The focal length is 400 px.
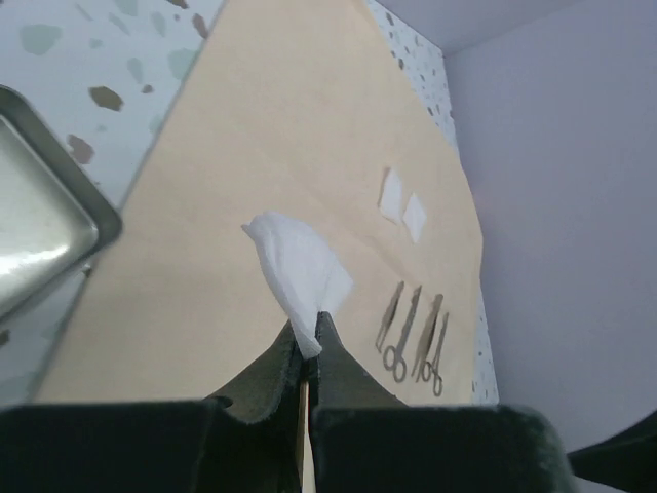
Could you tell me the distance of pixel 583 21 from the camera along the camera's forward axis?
2.198ft

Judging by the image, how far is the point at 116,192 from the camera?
0.24 m

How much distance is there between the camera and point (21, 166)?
0.20m

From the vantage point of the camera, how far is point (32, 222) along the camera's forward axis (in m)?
0.20

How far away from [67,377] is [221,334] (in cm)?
9.8

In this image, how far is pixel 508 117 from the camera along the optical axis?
753mm

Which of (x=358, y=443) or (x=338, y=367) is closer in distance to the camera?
(x=358, y=443)

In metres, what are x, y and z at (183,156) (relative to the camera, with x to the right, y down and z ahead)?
(-0.105, -0.065, 0.276)

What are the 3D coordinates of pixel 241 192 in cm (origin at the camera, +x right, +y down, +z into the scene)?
(-7.3, -4.5, 31.5)

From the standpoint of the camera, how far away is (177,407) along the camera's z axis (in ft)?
0.11

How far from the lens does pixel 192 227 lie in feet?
0.90

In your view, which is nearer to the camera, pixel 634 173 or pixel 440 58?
pixel 634 173

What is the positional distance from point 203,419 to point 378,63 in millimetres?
568

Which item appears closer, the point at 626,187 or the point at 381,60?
the point at 381,60

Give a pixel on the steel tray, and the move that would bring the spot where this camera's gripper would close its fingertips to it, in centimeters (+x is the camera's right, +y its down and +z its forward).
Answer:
(31,231), offset (-14.6, -3.4, 5.2)

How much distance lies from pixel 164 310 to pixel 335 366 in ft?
0.63

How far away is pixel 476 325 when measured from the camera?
0.74 metres

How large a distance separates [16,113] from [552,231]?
0.78 meters

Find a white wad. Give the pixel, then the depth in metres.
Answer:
(299, 269), 0.125 metres
